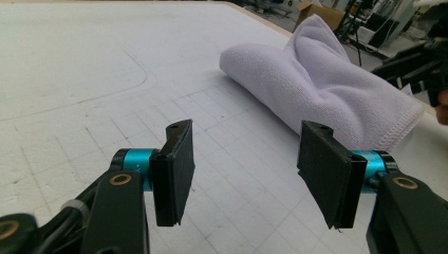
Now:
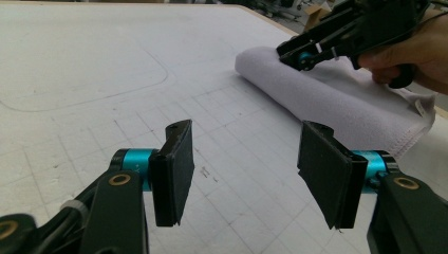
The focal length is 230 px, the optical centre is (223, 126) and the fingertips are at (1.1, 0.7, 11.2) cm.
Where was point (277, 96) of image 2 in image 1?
[261, 97]
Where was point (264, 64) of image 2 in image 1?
[252, 61]
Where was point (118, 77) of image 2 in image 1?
[93, 81]
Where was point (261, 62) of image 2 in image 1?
[249, 60]
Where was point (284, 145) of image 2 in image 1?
[268, 149]
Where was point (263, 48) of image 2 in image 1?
[251, 45]
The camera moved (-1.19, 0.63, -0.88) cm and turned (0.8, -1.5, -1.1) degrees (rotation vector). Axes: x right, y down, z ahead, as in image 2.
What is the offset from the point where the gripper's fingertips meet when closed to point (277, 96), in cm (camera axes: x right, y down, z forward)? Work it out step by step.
In image 1: (261, 97)
Lens distortion: small
With the camera's turn undone = (261, 97) rotated by (-0.8, 1.5, 1.1) degrees = (268, 101)
Parallax in x = 268 - 277 = -9 px, too small to triangulate
Depth ~ 24.8 cm
Right of the camera = (x - centre x) * depth / focal length = (277 - 223) * 24.8 / 230 = 5.8 cm
Down from the camera = (y - centre y) * depth / focal length = (96 - 126) * 24.8 / 230 = -3.2 cm
From the fingertips = (right, down, depth) - fingertips = (5.8, -3.2, 24.8) - (1.1, 0.7, 11.2) = (4.7, -3.9, 13.6) cm
Between the fingers? no
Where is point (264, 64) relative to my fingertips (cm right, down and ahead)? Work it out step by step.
In image 1: (252, 61)
Lens distortion: small
With the camera's turn undone = (252, 61) rotated by (-0.8, 1.5, 1.1) degrees = (259, 65)
Parallax in x = 259 - 264 = -5 px, too small to triangulate
Depth ~ 25.2 cm
Right of the camera = (x - centre x) * depth / focal length = (264 - 223) * 25.2 / 230 = 4.5 cm
Down from the camera = (y - centre y) * depth / focal length = (64 - 126) * 25.2 / 230 = -6.8 cm
From the fingertips = (right, down, depth) - fingertips = (4.5, -6.8, 25.2) - (1.1, 0.7, 11.2) = (3.4, -7.5, 14.0) cm
Between the fingers? no
